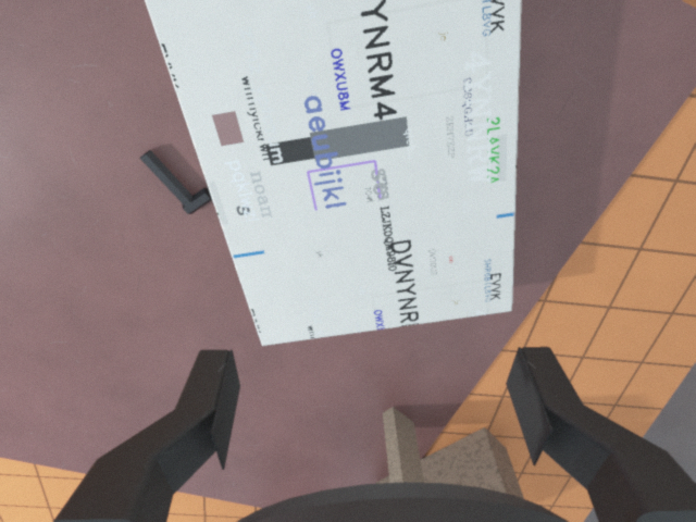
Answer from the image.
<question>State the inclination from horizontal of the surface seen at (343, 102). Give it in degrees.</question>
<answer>~0°</answer>
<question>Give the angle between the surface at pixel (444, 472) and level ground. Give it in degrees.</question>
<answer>~90°</answer>
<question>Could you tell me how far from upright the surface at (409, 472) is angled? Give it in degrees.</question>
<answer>~0°</answer>
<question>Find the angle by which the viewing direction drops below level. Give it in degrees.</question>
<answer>~58°</answer>
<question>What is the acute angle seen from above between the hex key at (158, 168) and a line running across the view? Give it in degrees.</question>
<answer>~56°</answer>
